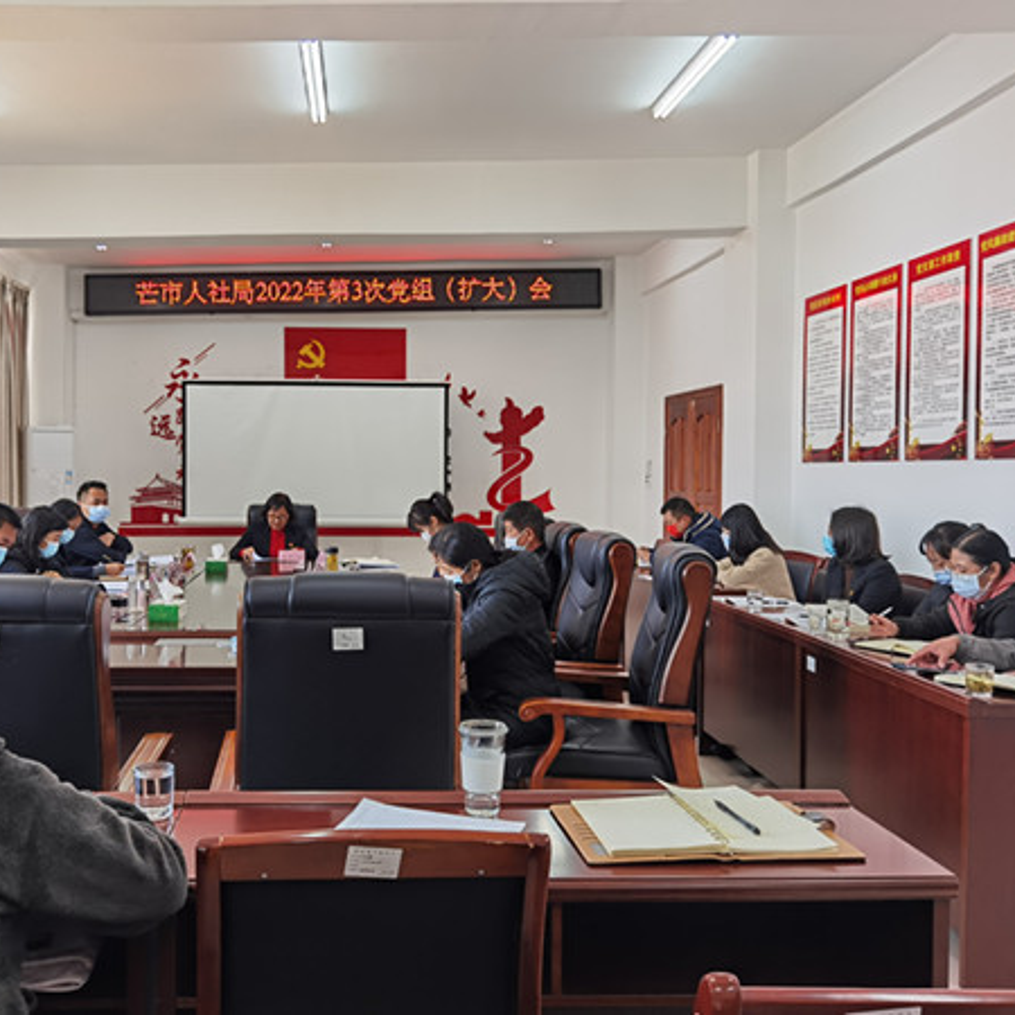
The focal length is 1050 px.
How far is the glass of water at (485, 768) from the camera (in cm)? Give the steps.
Endpoints: (482, 719), (482, 816)
Physical span ≈ 17.6 cm
Span in the image = 816 − 719 = 97 px
Distance from the camera = focal length × physical span / span in the image = 1050 × 17.6 / 97 = 190.5 cm
